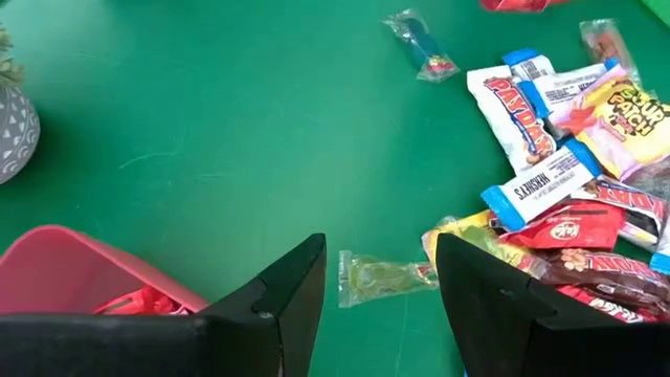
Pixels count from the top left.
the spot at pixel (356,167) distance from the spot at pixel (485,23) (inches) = 7
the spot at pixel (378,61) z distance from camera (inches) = 11
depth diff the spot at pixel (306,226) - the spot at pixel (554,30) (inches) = -2
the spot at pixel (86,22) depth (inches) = 11
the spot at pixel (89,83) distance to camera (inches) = 10
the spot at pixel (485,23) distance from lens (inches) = 12
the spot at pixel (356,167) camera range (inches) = 10
